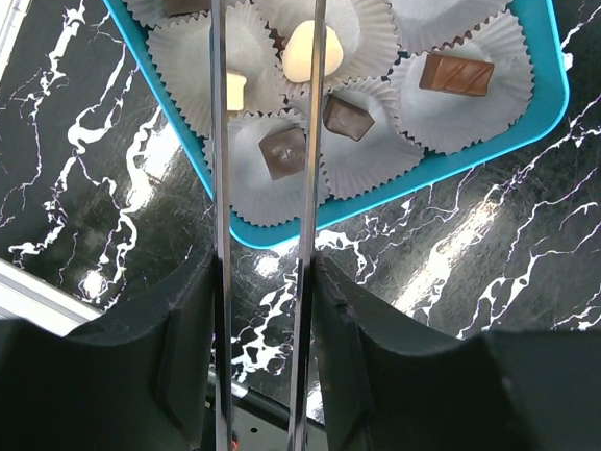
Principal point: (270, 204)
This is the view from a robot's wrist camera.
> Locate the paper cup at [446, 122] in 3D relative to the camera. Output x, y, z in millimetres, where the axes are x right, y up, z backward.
(106, 49, -242)
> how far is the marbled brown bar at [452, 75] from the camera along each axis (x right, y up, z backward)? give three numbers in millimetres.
(104, 74, -229)
